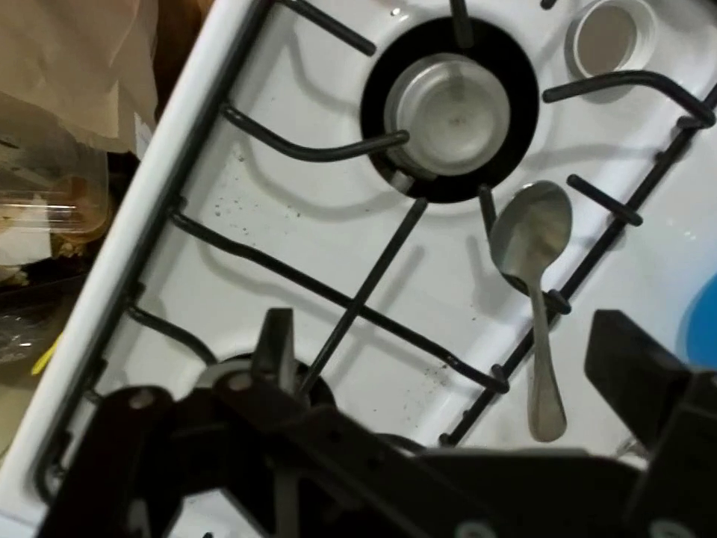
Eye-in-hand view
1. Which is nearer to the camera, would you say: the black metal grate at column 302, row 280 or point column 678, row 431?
point column 678, row 431
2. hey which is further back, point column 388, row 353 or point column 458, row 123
point column 388, row 353
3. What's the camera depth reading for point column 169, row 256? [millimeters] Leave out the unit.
331
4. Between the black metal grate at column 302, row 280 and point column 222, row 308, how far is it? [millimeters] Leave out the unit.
57
